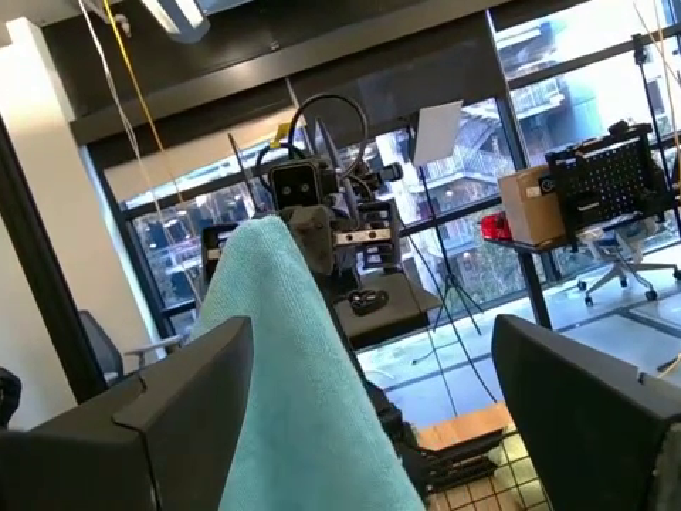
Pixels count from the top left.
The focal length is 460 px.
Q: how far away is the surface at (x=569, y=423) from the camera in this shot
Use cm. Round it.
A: I'd estimate 8 centimeters.
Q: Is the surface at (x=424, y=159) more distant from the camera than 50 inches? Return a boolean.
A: True
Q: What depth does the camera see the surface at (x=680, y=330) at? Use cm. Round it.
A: I'd estimate 258 centimeters.
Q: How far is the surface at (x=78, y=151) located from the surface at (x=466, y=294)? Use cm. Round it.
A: Straight line: 312 centimeters.
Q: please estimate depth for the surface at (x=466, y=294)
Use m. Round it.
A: 3.61 meters from the camera.
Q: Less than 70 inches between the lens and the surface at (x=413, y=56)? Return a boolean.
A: False
